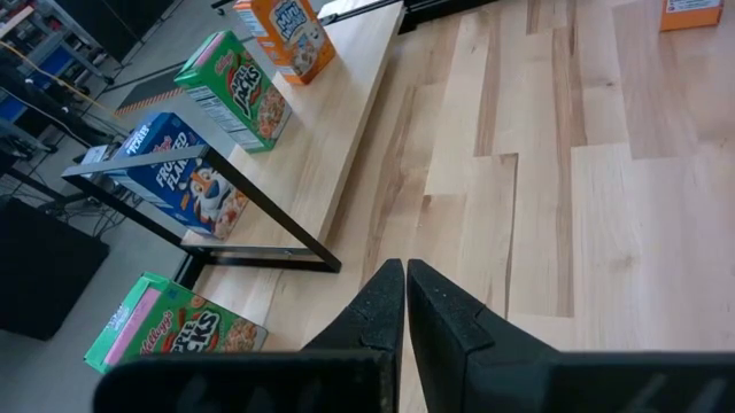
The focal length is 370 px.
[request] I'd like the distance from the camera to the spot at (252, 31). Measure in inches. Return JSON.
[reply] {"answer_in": 18.1}
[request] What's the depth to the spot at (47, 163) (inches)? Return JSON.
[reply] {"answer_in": 141.7}
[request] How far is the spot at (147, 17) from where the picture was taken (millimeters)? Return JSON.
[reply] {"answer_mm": 4743}
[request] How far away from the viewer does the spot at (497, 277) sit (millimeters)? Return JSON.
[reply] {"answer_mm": 292}
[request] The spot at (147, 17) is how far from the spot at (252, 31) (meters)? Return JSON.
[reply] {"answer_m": 5.557}
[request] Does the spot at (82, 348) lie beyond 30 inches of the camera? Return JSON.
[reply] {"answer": true}
